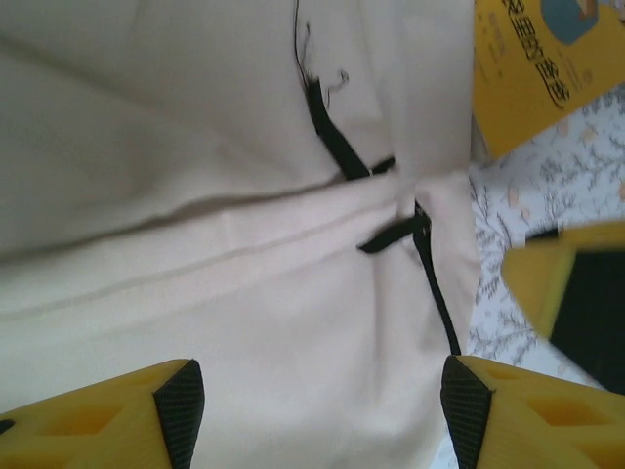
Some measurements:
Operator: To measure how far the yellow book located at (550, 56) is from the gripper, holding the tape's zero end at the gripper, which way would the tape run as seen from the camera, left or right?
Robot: right
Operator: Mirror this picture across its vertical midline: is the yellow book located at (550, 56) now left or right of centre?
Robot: left
